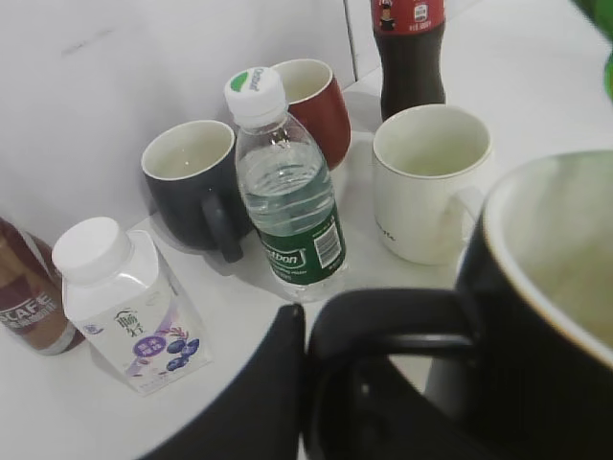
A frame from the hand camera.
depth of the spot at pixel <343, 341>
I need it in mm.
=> It's roughly 84 mm from the lens.
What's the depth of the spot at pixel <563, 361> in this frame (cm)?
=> I'd say 6.8 cm.
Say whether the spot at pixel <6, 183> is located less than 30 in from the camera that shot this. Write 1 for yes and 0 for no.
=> 1
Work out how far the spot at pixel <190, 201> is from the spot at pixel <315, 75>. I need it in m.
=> It's about 0.177 m.
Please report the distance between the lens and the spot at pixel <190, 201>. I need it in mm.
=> That's 357 mm.
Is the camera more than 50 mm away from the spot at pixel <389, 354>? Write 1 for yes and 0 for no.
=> 1
